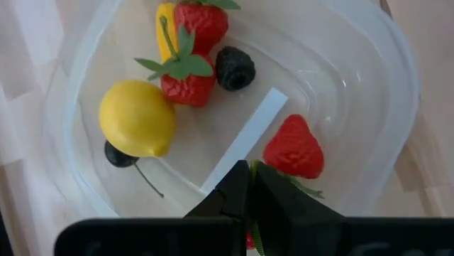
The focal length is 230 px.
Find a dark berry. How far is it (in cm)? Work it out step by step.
Position in the image: (235, 67)
Edge pixels: (230, 46), (239, 89)
Apparent span = sqrt((239 - 230)**2 + (89 - 46)**2) = 44 px
Physical span ~ 2.5 cm
Depth = focal length * physical span / apparent span = 230 * 2.5 / 44 = 13.1 cm
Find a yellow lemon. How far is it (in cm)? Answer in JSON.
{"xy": [137, 118], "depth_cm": 12.3}
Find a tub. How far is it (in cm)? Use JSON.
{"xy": [369, 84], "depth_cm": 13.1}
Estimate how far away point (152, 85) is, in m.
0.13
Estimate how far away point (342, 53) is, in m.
0.13
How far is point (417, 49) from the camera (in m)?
0.12
